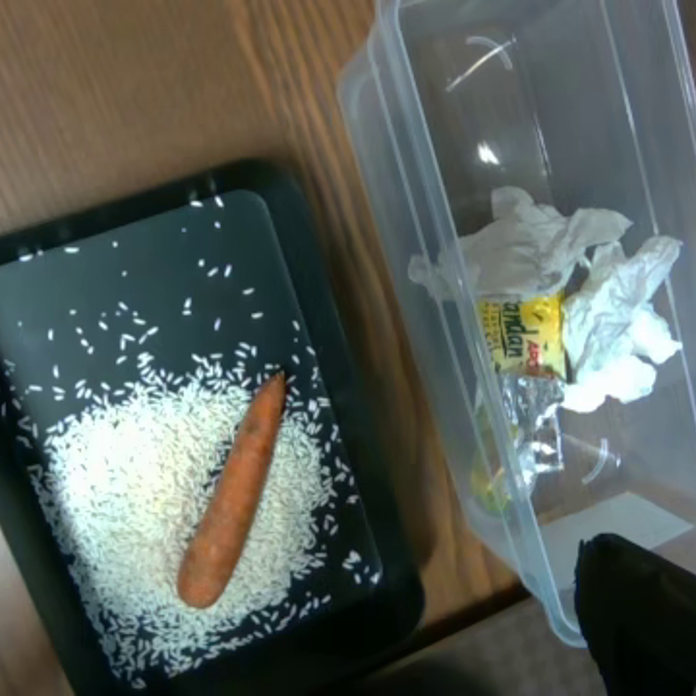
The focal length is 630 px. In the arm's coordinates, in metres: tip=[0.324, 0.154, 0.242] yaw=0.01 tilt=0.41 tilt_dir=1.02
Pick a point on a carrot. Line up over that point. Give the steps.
Carrot: pixel (217, 544)
Where the gripper would land: (167, 360)
Gap right in the image ≈ 0.023 m
Gap up in the image ≈ -0.093 m
Image right, in the arm's axes = (cos(yaw), sin(yaw)) = (cos(0.01), sin(0.01)) = (1.000, 0.010)
Image up, in the arm's axes = (-sin(yaw), cos(yaw)) = (-0.010, 1.000)
Move = gap right * image right + gap up * image up = 0.023 * (1.000, 0.010) + (-0.093) * (-0.010, 1.000) = (0.024, -0.093) m
New position = tip + move = (0.324, 0.154) + (0.024, -0.093) = (0.348, 0.061) m
Distance to move = sqrt(0.024^2 + (-0.093)^2) = 0.096 m
Lined up before the move (within 0.02 m)? 0.096 >= 0.02, so no
